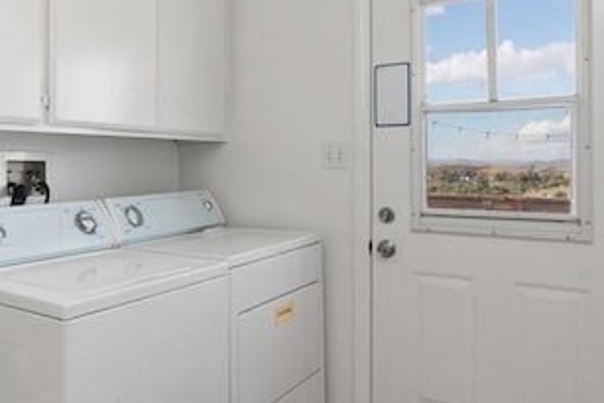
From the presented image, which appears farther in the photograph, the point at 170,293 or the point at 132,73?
the point at 132,73

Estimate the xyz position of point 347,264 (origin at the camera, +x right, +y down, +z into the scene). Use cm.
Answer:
(18, 28, 265)

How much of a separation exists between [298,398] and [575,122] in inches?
58.9

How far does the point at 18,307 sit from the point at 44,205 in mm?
579

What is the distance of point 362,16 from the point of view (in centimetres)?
255

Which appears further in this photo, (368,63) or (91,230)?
(368,63)

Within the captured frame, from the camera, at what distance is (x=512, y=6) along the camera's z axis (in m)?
2.35

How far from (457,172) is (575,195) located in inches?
15.8

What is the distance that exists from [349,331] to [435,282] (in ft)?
1.46

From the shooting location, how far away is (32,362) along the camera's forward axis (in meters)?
1.36

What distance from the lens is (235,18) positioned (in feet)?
9.24

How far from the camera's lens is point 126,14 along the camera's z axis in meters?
2.11

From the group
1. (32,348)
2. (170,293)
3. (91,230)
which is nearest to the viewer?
(32,348)

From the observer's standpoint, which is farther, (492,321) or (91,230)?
(492,321)

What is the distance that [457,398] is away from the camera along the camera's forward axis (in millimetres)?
2519

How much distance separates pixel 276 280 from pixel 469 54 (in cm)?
119

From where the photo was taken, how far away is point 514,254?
240 centimetres

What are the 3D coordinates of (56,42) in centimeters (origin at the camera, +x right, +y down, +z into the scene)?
(-85, -55, 179)

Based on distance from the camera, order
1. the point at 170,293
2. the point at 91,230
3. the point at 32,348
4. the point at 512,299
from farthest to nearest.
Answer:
the point at 512,299
the point at 91,230
the point at 170,293
the point at 32,348

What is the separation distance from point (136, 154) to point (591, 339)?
6.56 ft

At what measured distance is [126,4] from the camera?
2104 mm

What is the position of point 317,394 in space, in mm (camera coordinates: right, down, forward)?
(43, 847, 2622)

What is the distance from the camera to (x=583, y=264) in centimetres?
231
